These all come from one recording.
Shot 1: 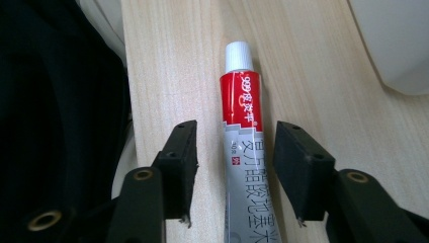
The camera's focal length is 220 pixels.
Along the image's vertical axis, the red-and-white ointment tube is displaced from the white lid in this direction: down.
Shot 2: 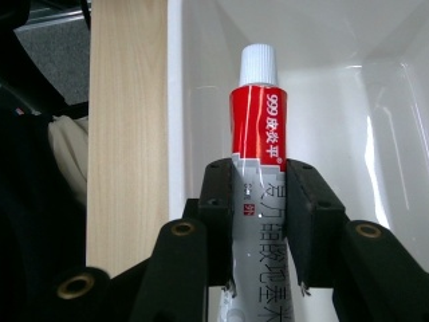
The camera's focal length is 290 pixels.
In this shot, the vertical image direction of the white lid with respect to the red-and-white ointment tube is up.
